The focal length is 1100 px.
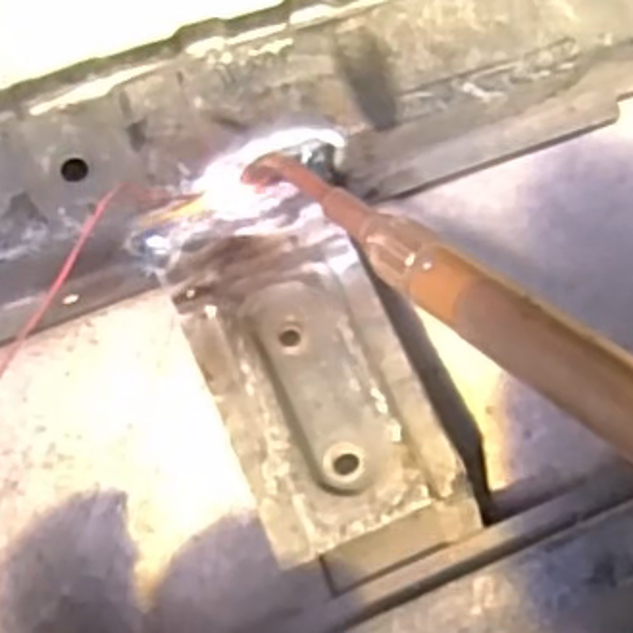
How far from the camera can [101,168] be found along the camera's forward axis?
53.4 centimetres

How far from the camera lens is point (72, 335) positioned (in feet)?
2.02

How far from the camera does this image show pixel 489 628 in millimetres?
478

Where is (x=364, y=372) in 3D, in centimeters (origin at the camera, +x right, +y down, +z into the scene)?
(2.3, 2.6, 52.1)

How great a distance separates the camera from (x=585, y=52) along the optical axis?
22.63 inches

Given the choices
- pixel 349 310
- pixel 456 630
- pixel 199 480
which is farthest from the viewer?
pixel 199 480

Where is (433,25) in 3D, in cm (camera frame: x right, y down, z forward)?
(6.1, -15.1, 56.7)

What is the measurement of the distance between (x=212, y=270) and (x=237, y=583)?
0.551 feet

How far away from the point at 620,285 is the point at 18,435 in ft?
1.12

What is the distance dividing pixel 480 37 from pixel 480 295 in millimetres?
245

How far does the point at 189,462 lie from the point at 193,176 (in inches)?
6.35

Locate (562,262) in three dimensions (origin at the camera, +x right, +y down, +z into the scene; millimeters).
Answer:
(139, -31, 618)

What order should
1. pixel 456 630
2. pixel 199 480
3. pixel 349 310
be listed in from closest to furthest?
1. pixel 456 630
2. pixel 349 310
3. pixel 199 480

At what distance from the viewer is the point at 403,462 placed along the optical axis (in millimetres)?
500

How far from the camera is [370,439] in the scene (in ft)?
1.68

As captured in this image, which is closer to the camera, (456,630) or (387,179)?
(456,630)

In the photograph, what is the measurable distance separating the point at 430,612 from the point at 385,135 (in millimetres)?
232

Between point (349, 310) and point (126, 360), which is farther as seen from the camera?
point (126, 360)

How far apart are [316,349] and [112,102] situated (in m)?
0.16

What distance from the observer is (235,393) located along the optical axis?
1.713 feet

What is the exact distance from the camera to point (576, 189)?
63.2cm

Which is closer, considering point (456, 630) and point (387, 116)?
point (456, 630)

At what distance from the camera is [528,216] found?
0.63 m
